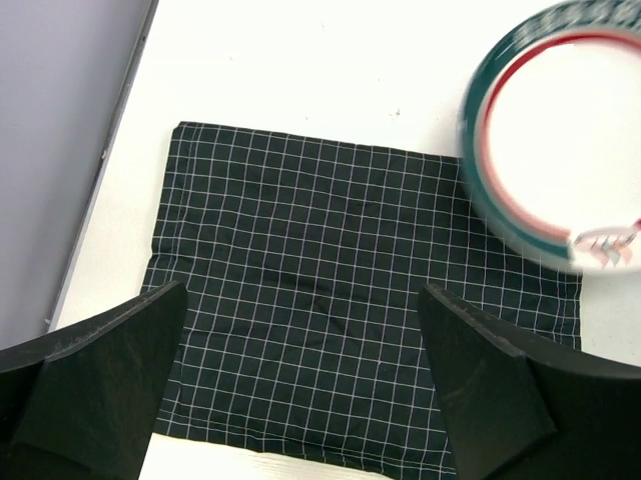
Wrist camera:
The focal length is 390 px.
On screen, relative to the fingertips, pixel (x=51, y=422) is lower.
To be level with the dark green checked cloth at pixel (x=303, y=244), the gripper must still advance 15.2 centimetres.
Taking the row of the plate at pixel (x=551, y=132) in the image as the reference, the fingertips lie below it.
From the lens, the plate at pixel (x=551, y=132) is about 28.8 centimetres away.
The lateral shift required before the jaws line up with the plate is 17.9 centimetres right.
